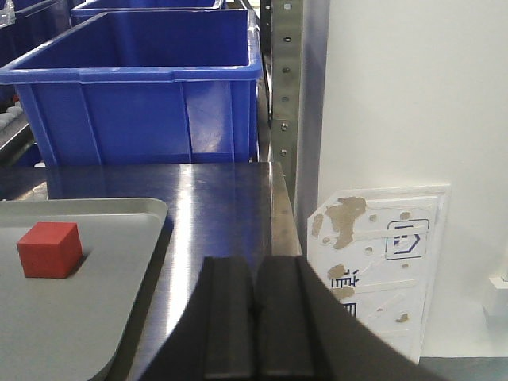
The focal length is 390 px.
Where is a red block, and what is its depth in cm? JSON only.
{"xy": [50, 250], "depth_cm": 33.5}
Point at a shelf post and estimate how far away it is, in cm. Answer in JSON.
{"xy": [285, 88], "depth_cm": 68.2}
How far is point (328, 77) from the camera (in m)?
0.747
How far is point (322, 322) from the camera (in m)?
0.080
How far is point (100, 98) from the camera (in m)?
0.542
